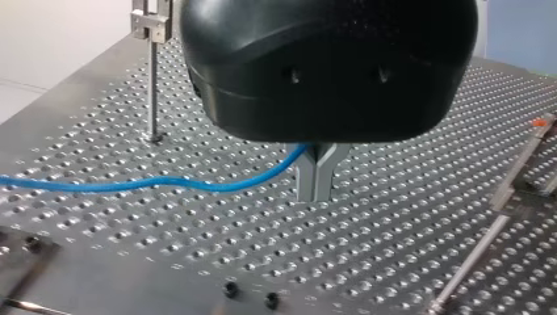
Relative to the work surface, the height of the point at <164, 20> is 12.4 centimeters.
